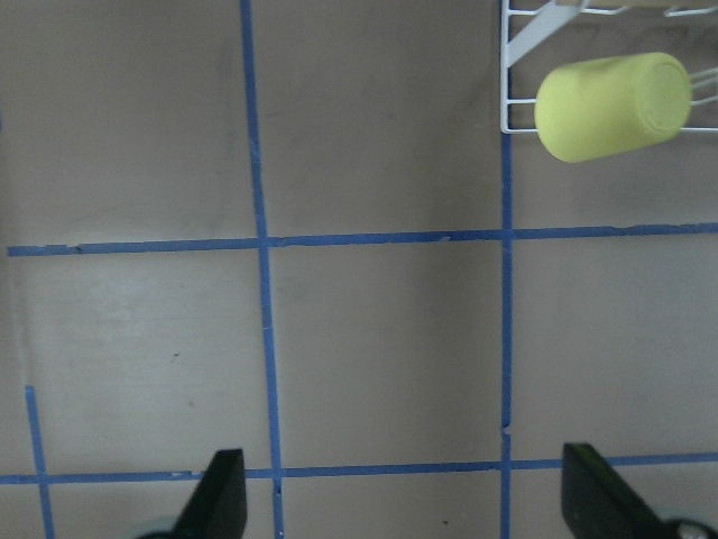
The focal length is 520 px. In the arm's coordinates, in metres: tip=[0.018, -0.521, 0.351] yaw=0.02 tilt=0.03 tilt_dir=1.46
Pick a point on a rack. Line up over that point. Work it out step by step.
Rack: at (527, 39)
Going straight down, the gripper lands at: (373, 299)
Offset right in the image ≈ 0.127 m
Offset up in the image ≈ 0.217 m
Image right, in the arm's axes = (cos(yaw), sin(yaw)) = (cos(0.02), sin(0.02)) = (1.000, 0.020)
Image up, in the arm's axes = (-sin(yaw), cos(yaw)) = (-0.020, 1.000)
Move = offset right × image right + offset up × image up = 0.127 × (1.000, 0.020) + 0.217 × (-0.020, 1.000) = (0.123, 0.220) m
Goal = tip + move = (0.018, -0.521) + (0.123, 0.220) = (0.141, -0.301) m
Length of the move = √(0.123² + 0.220²) = 0.252 m
Already lined up (within 0.02 m)? 0.252 ≥ 0.02, so no
